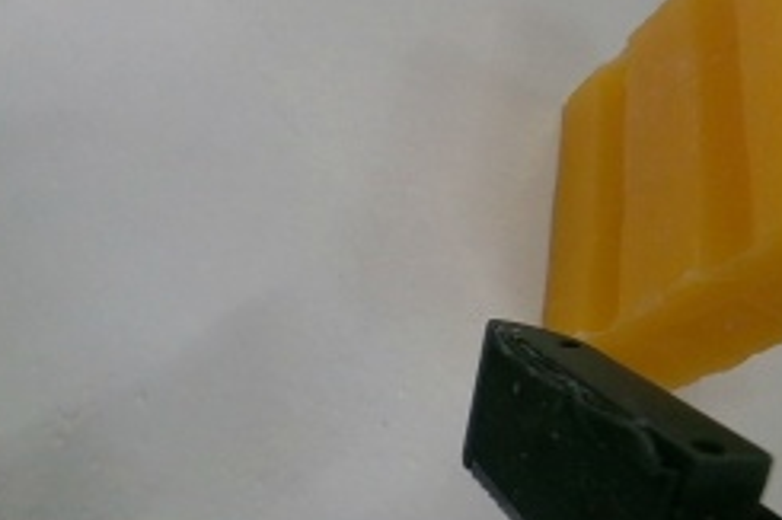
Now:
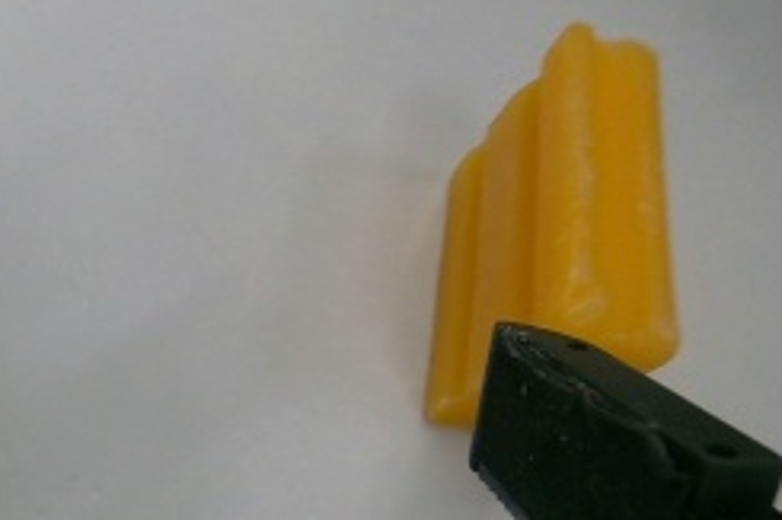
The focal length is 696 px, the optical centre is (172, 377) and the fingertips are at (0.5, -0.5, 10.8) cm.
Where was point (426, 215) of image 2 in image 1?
[540, 139]
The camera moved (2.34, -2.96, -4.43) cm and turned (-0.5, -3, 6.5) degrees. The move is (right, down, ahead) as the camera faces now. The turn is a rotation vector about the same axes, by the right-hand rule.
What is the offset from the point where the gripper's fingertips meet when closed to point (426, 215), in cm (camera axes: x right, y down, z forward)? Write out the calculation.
Match in image 1: (540, 139)
Lens distortion: small
Without the rotation = (540, 139) rotated by (0.5, 3, -6.5) degrees = (558, 82)
Disparity in y = 82 - 215 = -133 px
Pixels from centre = 82 - 377 = -295 px
Depth = (focal length * move down - pixels from centre * move ahead) / disparity = (696 * (-2.96) - (-295) * (-4.43)) / (-133) = (-2060.16 - 1306.85) / (-133) = -3367.01 / (-133) = 25.3 cm
Right of the camera = (x - centre x) * depth / focal length = (426 - 172) * 25.3 / 696 = 9.2 cm
Down from the camera = (y - centre y) * depth / focal length = (215 - 377) * 25.3 / 696 = -5.9 cm
Offset = (right, down, depth) - fingertips = (9.2, -5.9, 25.3) - (0.5, -0.5, 10.8) = (8.7, -5.4, 14.5) cm
Between the fingers? no
